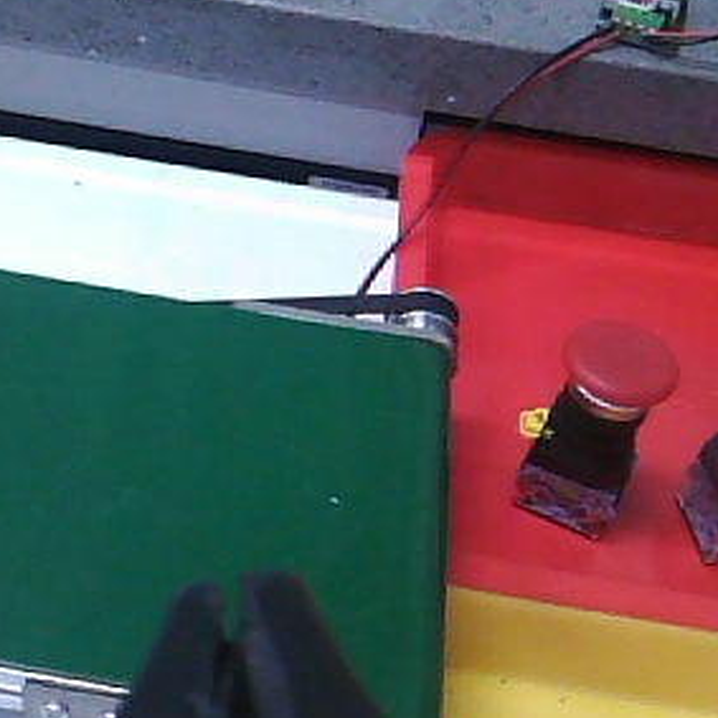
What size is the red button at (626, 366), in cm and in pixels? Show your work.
Real size: about 3.7 cm
Endpoints: (568, 337), (673, 389)
Size in the image = sqrt((673 - 568)^2 + (389 - 337)^2) = 117 px
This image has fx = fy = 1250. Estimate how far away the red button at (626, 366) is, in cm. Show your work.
Depth = focal length * real size / size in the image = 1250 * 3.7 / 117 = 39.5 cm
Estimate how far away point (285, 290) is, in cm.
54.3
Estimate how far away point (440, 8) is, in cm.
53.7
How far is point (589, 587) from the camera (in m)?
0.408
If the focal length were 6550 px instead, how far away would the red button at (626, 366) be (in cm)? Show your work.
Depth = focal length * real size / size in the image = 6550 * 3.7 / 117 = 207.1 cm
